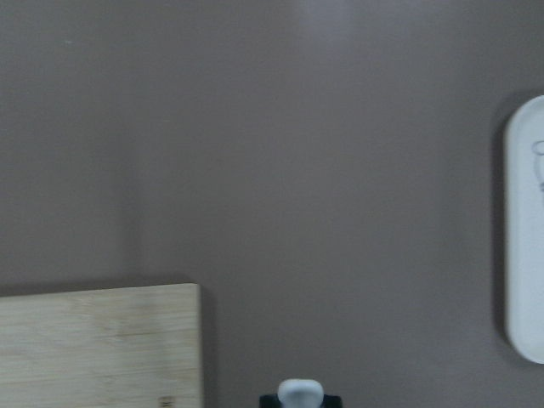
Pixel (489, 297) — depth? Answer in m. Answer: 0.320
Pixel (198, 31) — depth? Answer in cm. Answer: 32.0
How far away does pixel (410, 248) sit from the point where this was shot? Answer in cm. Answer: 32.1
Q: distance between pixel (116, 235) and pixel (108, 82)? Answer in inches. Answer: 4.9
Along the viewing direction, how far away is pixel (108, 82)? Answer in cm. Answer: 31.9
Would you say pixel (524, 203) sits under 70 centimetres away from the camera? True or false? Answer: true
